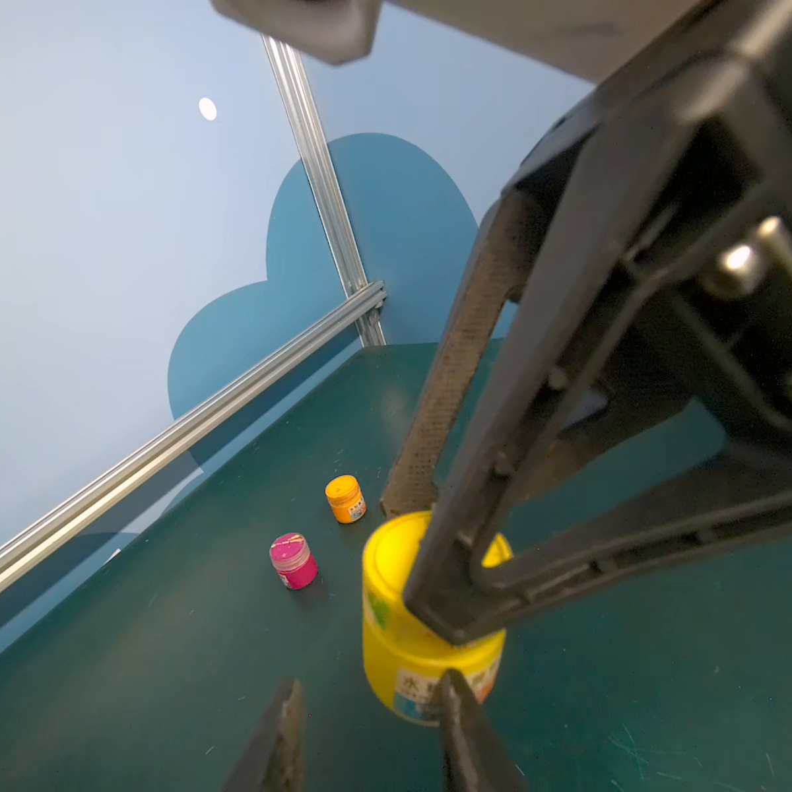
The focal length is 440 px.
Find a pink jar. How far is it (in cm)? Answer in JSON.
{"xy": [292, 561], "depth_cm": 36.4}
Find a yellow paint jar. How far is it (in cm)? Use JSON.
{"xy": [393, 651], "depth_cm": 10.4}
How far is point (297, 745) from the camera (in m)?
0.089
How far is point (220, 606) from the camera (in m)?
0.391
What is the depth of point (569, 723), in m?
0.241
